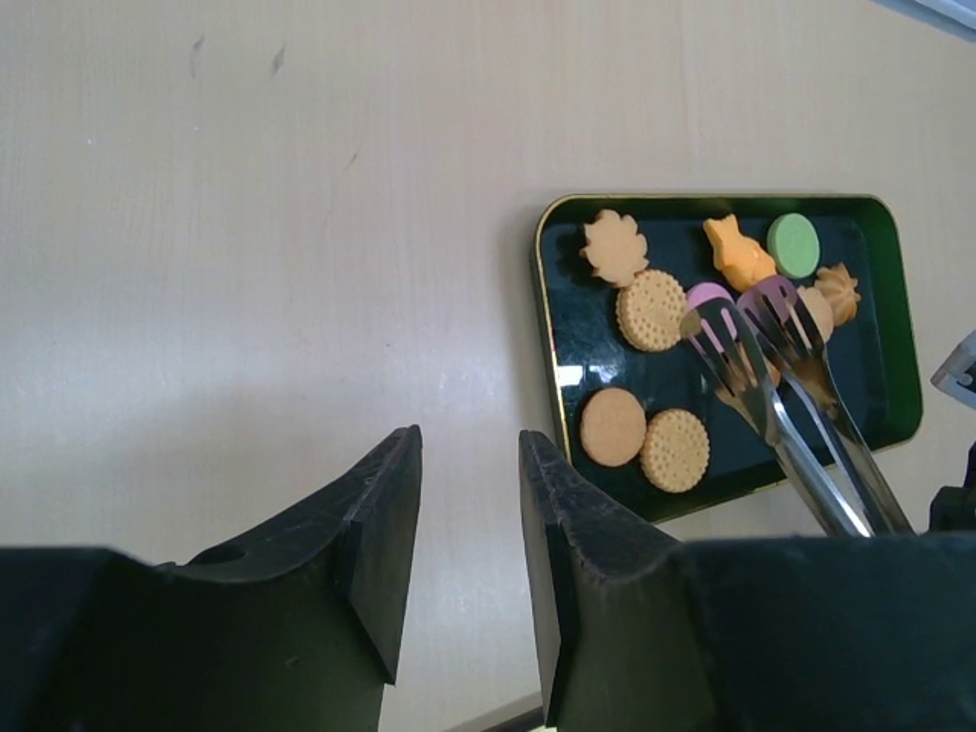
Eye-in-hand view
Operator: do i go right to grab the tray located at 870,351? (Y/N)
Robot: Y
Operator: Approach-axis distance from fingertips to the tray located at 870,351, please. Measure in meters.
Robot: 0.193 m
